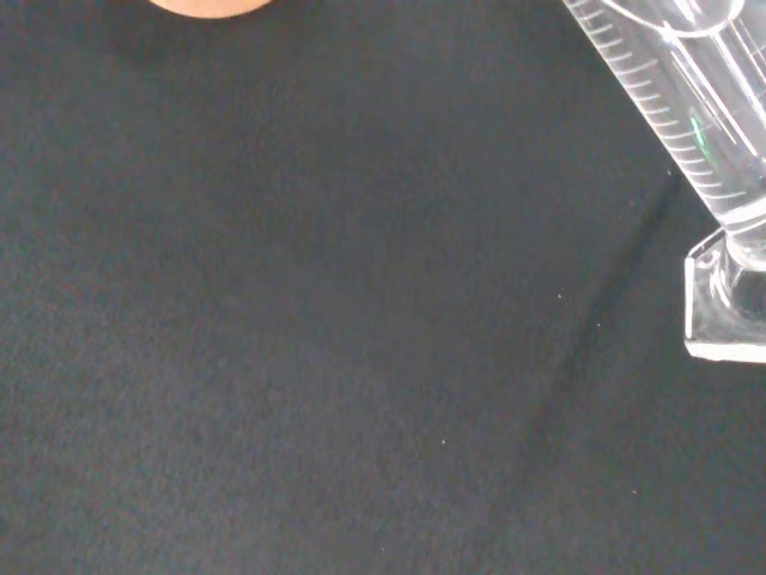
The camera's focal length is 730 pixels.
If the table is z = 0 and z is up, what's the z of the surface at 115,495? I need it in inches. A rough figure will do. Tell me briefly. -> Measured up from the table, the surface at 115,495 is at 0 in.
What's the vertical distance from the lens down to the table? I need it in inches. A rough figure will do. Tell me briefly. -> The lens's height over the table is 10 in.
